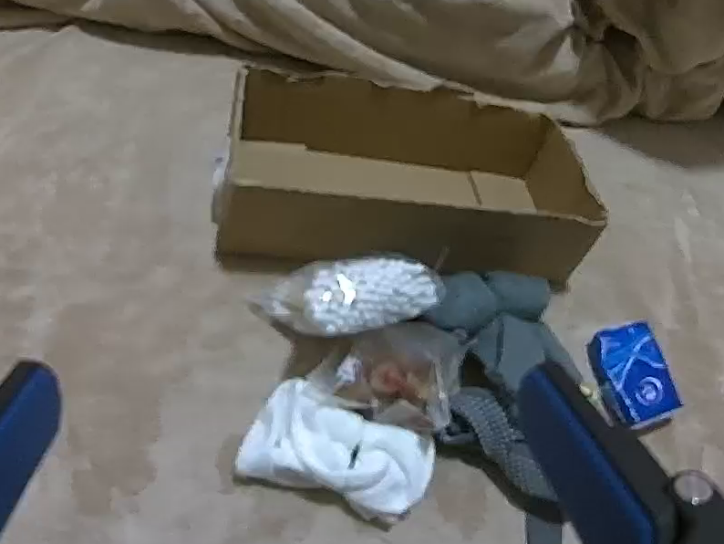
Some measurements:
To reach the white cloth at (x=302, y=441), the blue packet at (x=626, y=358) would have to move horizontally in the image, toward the left.
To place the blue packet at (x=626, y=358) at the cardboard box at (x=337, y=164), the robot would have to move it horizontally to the left in the image.
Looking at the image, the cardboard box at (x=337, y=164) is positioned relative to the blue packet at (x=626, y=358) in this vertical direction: up.
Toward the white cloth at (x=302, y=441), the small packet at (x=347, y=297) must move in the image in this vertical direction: down.
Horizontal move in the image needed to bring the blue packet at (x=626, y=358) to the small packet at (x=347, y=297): left.
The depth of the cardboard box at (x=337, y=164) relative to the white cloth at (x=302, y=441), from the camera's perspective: farther.
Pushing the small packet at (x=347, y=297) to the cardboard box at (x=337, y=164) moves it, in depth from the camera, farther
